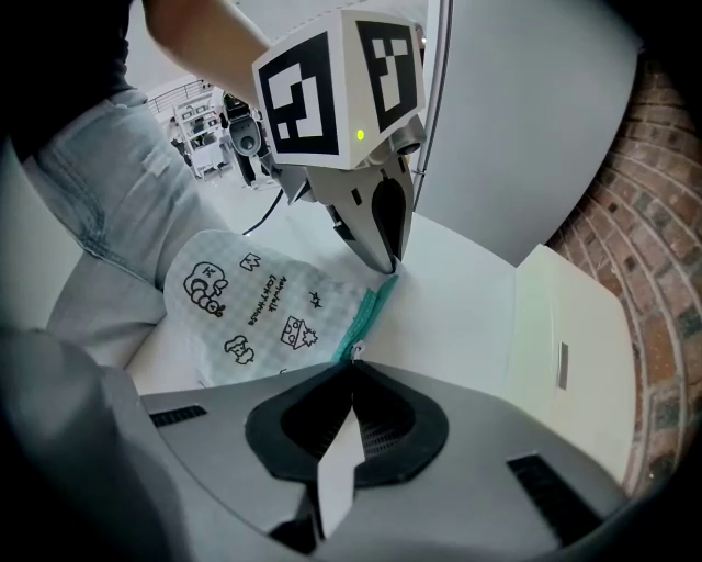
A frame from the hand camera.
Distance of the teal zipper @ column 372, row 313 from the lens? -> It's 14.9 cm away.
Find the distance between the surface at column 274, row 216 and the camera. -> Around 25.9 cm.
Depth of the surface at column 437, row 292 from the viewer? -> It's 17.3 cm away.
